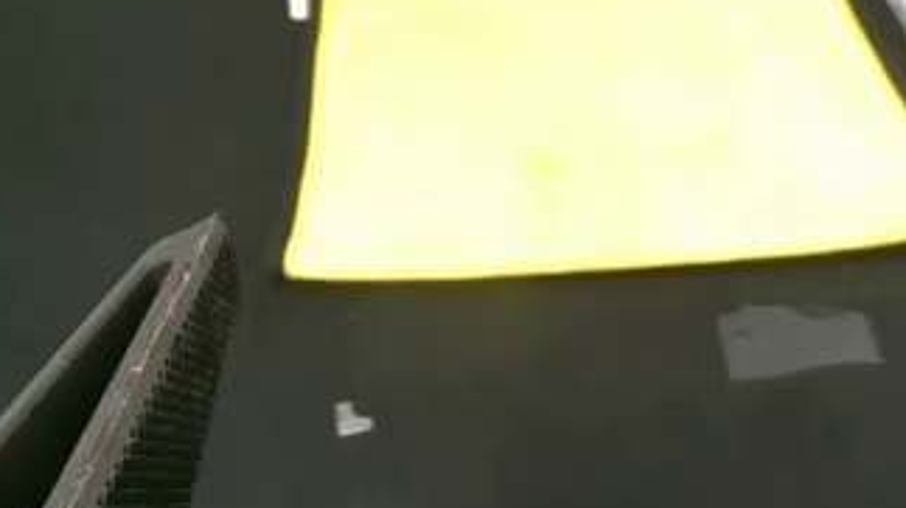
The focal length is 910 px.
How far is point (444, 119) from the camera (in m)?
0.433
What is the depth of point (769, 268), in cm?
37.7
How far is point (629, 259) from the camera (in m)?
0.378
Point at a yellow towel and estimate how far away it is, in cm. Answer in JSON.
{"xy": [607, 82], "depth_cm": 44.5}
